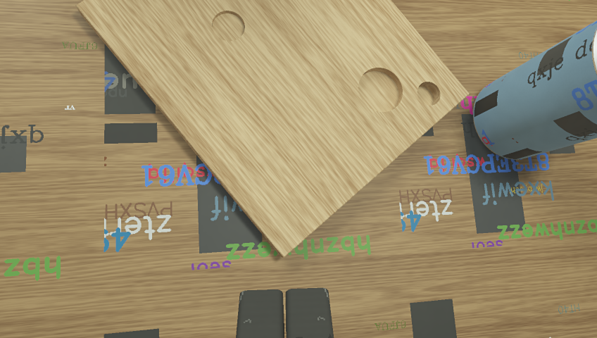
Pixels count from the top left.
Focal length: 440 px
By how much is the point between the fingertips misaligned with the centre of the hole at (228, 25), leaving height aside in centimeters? 17.0
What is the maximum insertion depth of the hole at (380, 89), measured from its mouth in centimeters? 0.7
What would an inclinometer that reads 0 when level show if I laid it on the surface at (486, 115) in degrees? 90
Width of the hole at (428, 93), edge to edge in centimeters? 1.9
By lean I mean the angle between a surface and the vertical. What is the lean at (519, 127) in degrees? 0
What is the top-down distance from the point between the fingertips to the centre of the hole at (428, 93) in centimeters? 18.7
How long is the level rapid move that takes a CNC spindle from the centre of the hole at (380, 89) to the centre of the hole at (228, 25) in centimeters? 11.9
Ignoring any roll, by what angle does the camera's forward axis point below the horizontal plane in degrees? 76
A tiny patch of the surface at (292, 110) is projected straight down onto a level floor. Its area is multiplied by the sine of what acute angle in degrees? 90
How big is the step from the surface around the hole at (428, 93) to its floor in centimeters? 1.1
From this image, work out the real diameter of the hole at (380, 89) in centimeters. 3.5
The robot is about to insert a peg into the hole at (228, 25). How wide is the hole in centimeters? 2.3
